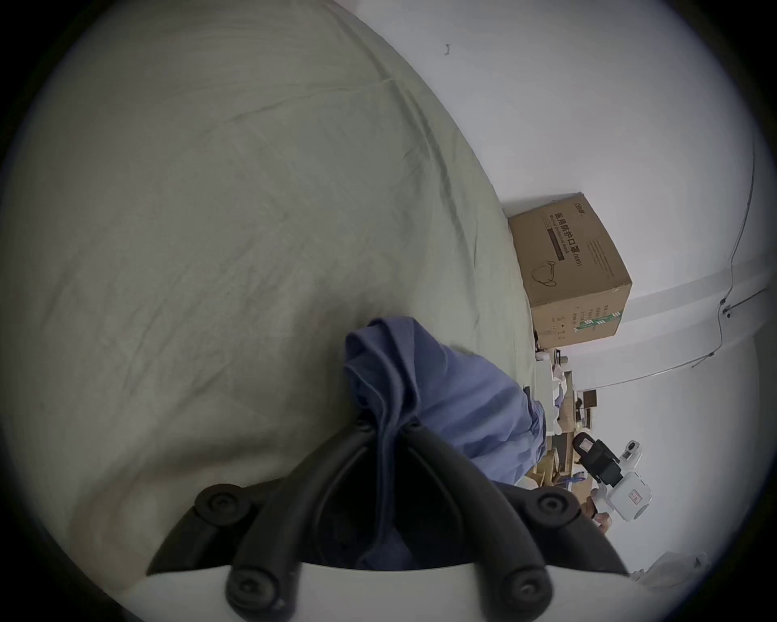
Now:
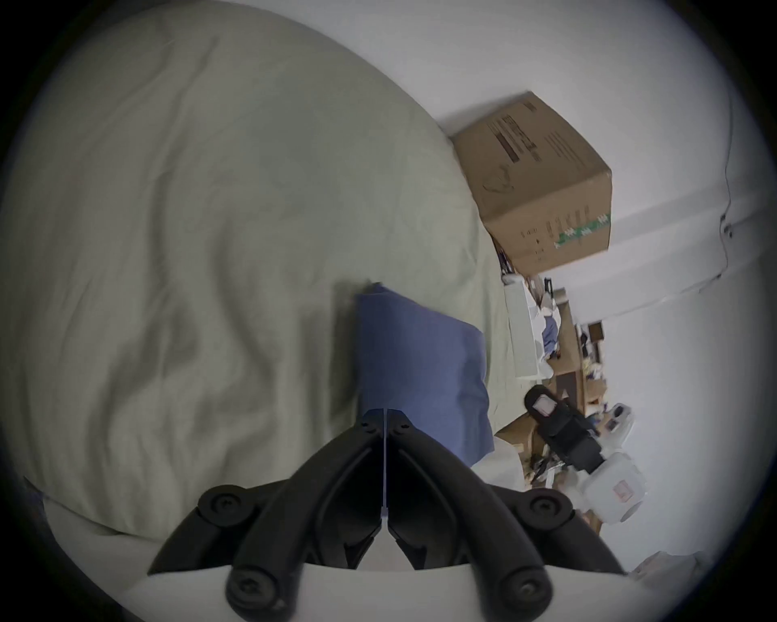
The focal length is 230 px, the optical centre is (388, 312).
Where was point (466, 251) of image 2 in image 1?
[527, 342]
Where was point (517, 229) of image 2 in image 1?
[551, 316]
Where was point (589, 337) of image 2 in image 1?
[583, 403]
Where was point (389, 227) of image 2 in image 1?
[513, 338]
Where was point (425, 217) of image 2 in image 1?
[518, 322]
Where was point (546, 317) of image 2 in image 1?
[556, 386]
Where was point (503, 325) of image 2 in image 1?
[535, 394]
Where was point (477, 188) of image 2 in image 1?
[526, 276]
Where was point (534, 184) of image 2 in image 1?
[572, 284]
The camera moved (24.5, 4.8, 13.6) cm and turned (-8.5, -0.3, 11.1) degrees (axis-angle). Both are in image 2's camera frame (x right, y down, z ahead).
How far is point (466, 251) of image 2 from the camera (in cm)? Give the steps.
Match in image 1: (527, 342)
Lens distortion: too large to triangulate
Estimated depth ~ 45.8 cm
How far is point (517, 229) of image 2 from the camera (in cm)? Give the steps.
Match in image 1: (551, 316)
Lens distortion: too large to triangulate
Estimated depth ~ 71.0 cm
